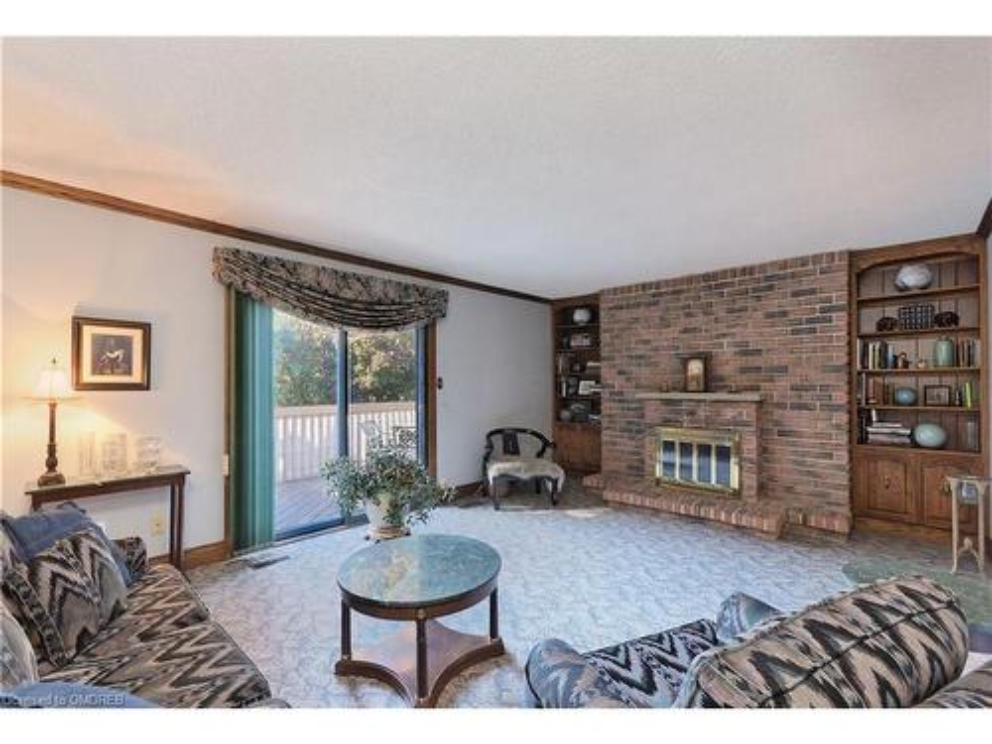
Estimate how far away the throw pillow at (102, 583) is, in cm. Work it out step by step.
Edges: (83, 530), (114, 618)
Real size ≈ 33.8 cm
Size in pixels = √((114 - 83)² + (618 - 530)²) = 93 px
Focal length ≈ 470 px
Distance = focal length · real size / size in pixels = 470 · 33.8 / 93 = 170.8 cm
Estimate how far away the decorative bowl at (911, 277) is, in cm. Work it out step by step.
Edges: (894, 278), (932, 278)
Real size ≈ 29.4 cm
Size in pixels = 932 - 894 = 38 px
Distance = focal length · real size / size in pixels = 470 · 29.4 / 38 = 363.6 cm
